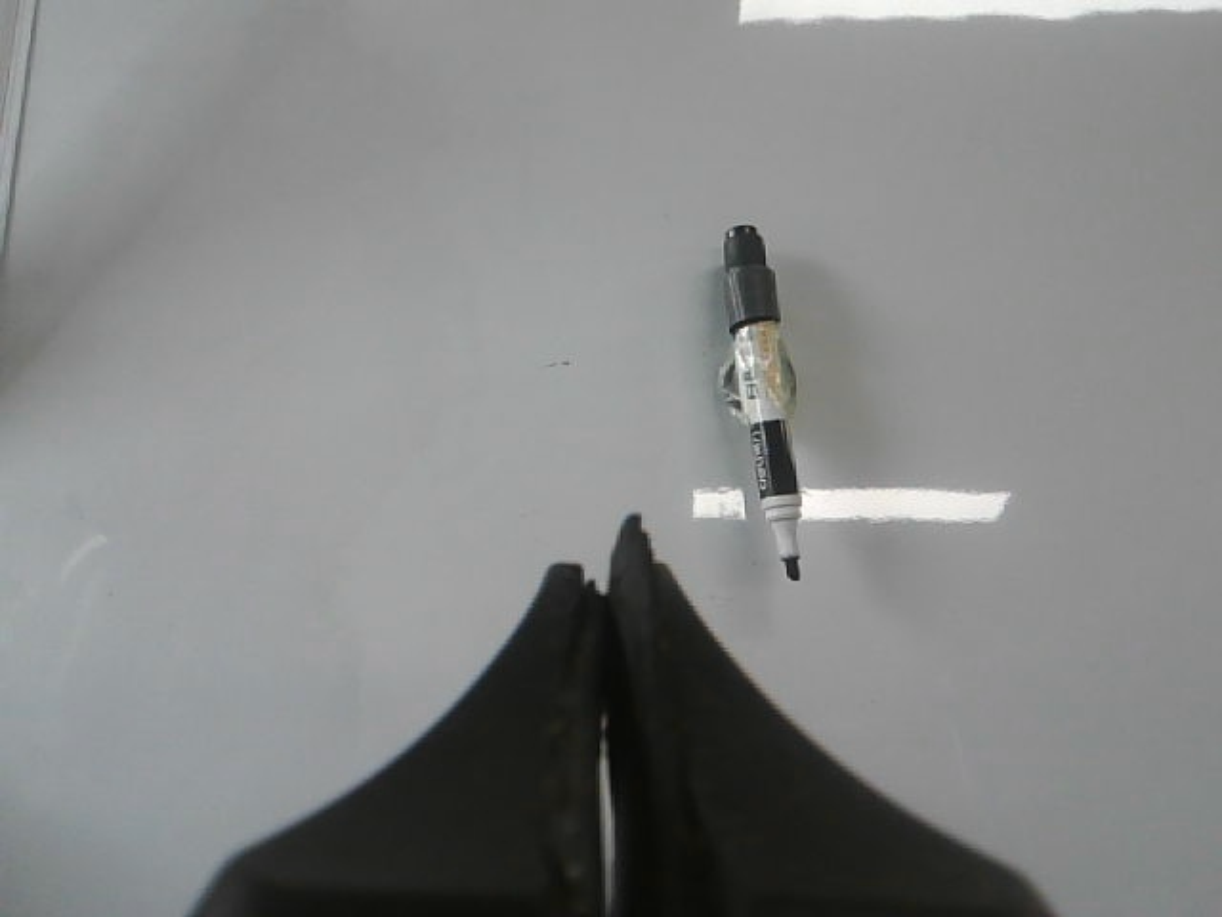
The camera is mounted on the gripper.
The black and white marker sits 35.0 centimeters from the camera.
